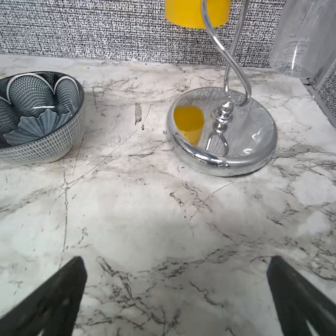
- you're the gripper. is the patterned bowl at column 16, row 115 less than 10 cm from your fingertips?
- no
